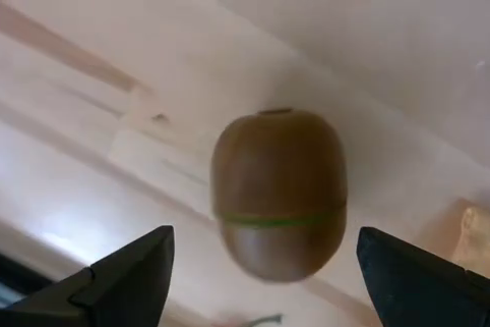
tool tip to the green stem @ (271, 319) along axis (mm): 50
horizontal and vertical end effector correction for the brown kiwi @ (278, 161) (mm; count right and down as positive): (1, -27)
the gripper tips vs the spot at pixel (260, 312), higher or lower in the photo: higher
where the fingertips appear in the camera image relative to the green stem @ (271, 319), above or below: above
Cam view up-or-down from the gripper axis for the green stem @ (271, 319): down
